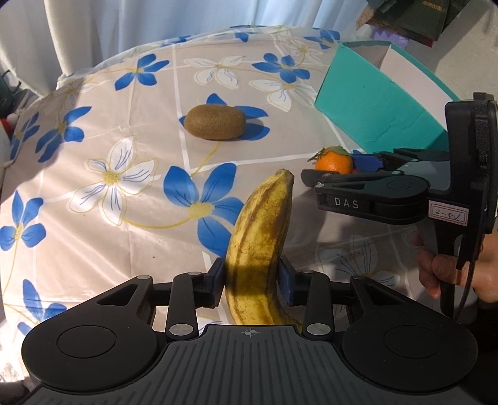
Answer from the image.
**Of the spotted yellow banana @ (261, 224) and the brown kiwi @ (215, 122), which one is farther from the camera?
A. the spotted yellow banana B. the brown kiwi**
B

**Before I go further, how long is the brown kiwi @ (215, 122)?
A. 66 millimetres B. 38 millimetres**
A

